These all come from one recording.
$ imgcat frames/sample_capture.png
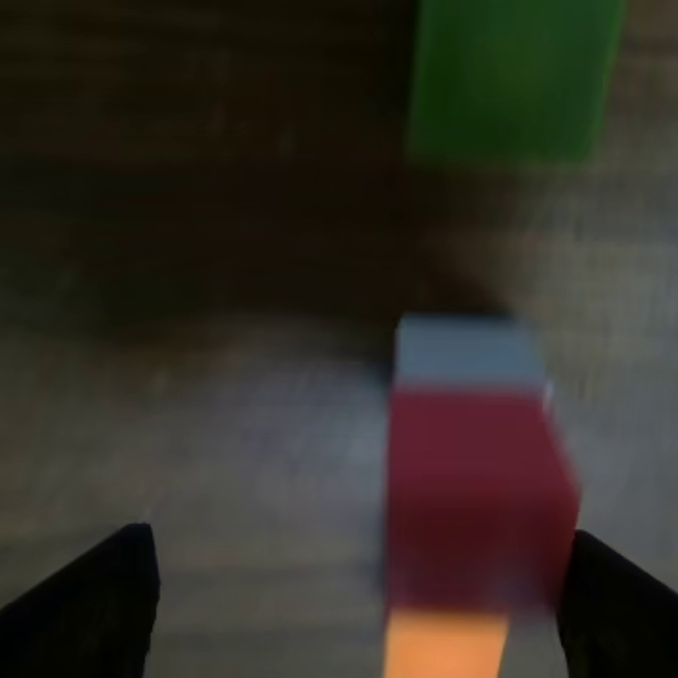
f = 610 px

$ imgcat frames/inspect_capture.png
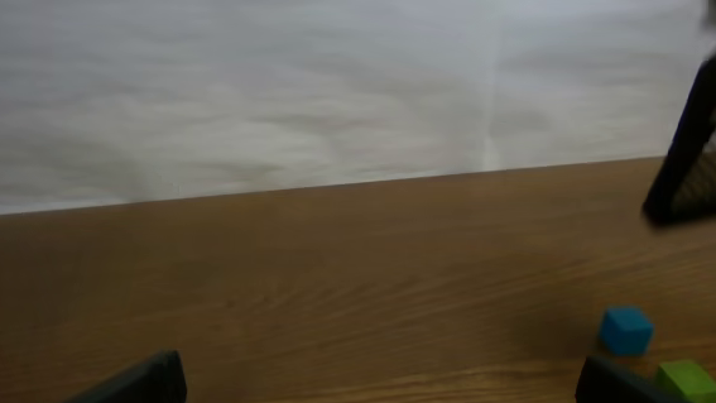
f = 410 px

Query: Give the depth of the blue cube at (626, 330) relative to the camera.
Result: Depth: 31 cm.
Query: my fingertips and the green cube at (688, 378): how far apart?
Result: It measures 28 cm.
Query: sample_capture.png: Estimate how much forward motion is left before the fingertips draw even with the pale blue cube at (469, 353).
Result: Around 3 cm forward.
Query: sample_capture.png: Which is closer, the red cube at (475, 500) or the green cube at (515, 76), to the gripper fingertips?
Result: It's the red cube.
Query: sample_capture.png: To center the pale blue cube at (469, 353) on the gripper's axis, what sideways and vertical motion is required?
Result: Translate 2 cm to the right and 2 cm up.
